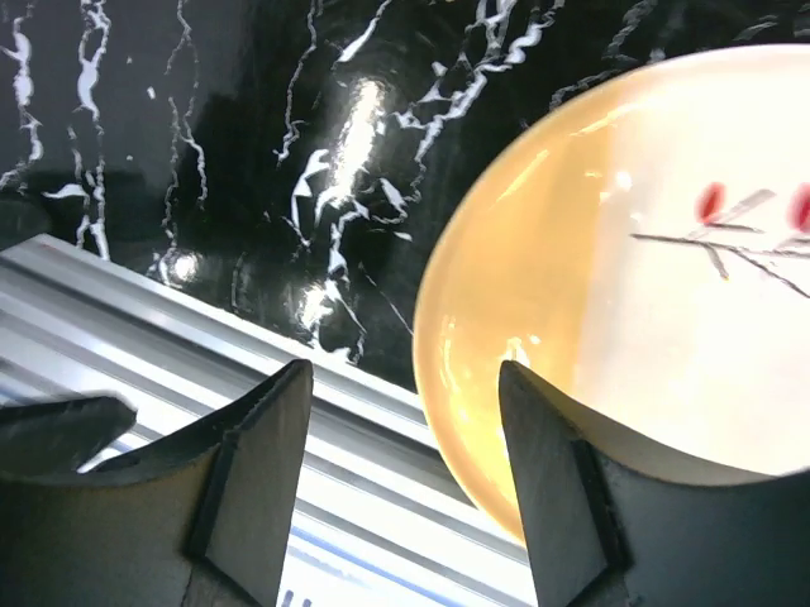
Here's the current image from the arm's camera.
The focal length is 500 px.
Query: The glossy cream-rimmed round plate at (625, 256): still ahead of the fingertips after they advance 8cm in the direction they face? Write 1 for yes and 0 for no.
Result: 0
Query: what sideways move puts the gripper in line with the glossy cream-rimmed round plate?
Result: right 7.8cm
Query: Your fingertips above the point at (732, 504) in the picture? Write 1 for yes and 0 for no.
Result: 1
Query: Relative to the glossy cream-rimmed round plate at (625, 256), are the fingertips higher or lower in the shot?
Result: lower
